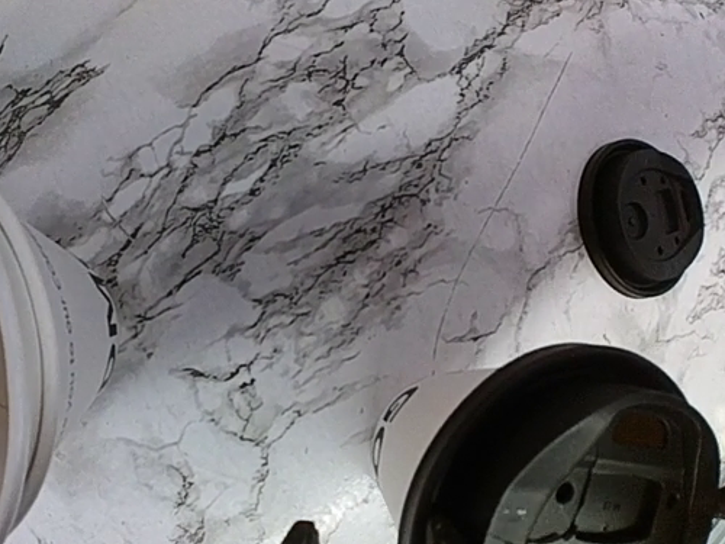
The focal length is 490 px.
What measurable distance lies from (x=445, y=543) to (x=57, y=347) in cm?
8.0

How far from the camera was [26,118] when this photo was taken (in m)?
0.171

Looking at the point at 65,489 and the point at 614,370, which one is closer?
the point at 614,370

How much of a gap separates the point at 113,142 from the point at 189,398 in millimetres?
109

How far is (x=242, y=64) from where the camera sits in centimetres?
19.6

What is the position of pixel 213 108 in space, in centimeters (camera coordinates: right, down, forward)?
(-6.2, -6.9, 19.2)

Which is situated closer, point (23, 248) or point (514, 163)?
point (23, 248)

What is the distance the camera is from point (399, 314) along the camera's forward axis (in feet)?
0.678

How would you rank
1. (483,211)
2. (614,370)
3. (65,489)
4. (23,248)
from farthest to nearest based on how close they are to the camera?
(483,211) > (65,489) > (614,370) > (23,248)

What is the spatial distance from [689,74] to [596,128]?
11.9cm

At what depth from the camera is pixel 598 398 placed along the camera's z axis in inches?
3.57

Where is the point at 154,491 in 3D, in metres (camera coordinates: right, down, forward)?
(-0.086, 0.090, 0.176)

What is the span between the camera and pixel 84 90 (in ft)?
0.585

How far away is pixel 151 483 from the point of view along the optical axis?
0.576 ft

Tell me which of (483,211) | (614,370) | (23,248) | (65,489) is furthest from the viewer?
(483,211)

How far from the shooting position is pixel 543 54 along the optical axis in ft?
0.778

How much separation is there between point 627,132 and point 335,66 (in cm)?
17.1

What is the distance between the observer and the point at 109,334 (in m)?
0.149

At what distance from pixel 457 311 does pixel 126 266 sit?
0.141 metres

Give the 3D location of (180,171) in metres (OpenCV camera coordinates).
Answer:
(-0.074, -0.041, 0.188)

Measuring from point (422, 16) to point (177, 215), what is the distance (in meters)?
0.151

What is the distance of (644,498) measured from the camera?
0.090 m

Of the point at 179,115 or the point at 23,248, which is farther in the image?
the point at 179,115
